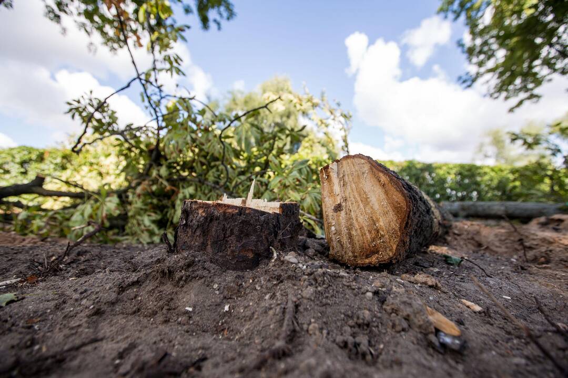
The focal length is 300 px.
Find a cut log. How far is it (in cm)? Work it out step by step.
Pixel: (237, 229)
Opposite edges: (176, 232), (300, 228)
Apparent span = sqrt((300 - 176)^2 + (232 - 228)^2) = 124 px
Real span: about 31.0 cm
Distance from the camera = focal length * real span / apparent span = 300 * 31.0 / 124 = 75.0 cm
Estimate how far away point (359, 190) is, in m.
0.813
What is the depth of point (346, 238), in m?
0.813
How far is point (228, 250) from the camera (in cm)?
72.9
